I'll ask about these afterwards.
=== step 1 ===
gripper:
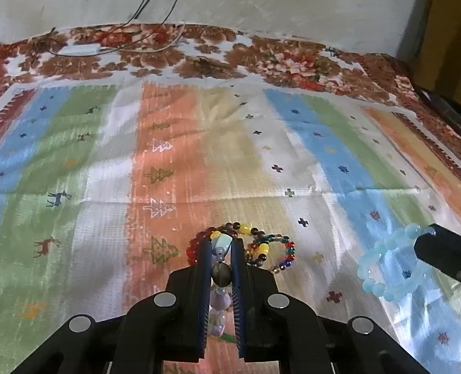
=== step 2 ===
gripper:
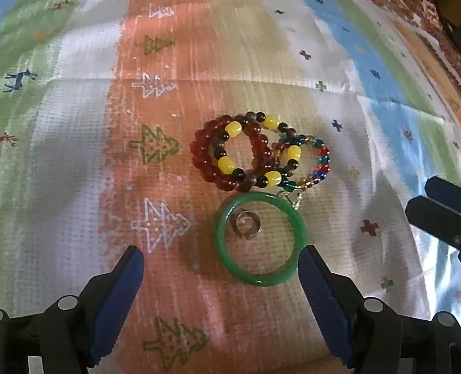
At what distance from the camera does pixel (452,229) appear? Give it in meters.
0.112
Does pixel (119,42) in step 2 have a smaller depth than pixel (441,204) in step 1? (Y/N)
Y.
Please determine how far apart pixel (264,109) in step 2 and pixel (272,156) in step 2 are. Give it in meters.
0.055
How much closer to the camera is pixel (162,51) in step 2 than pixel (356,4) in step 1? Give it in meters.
0.659
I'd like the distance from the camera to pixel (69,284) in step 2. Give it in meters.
0.147
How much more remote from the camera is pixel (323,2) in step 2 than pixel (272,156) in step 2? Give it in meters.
0.220
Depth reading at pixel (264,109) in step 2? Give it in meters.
0.263
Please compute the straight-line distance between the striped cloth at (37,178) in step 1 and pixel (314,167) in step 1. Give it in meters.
0.460
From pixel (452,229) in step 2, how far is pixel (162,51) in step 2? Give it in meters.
0.298
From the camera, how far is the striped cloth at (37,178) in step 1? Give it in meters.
0.340
